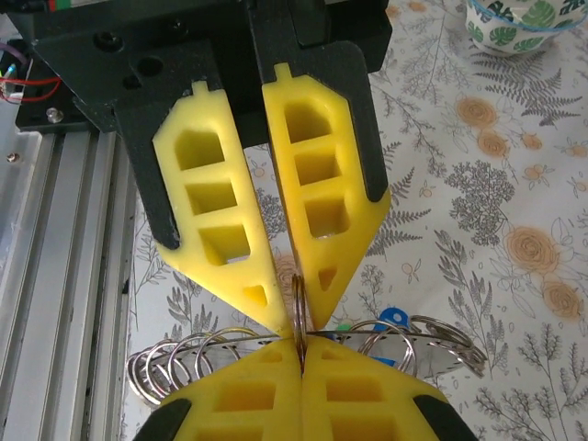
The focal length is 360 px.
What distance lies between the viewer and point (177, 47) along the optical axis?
0.300 ft

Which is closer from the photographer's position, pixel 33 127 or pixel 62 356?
pixel 62 356

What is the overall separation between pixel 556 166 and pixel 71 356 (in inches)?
16.49

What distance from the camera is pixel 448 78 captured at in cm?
37.3

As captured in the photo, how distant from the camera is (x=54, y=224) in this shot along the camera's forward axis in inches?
10.93

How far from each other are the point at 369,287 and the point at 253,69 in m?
0.195

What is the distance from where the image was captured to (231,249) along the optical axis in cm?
9.9

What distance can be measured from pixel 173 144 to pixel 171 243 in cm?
2.5

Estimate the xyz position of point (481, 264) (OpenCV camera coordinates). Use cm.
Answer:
(14.3, 3.4, 27.5)

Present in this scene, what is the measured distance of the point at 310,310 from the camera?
0.093 m

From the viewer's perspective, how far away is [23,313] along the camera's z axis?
0.245m

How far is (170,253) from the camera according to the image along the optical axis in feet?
0.292

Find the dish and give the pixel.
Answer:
(516, 22)

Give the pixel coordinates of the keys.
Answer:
(390, 317)

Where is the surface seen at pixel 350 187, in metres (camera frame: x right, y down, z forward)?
(0.014, -0.008, 0.093)

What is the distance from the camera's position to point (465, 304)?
259 mm

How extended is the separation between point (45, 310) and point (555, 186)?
1.373ft

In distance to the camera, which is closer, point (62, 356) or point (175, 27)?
point (175, 27)
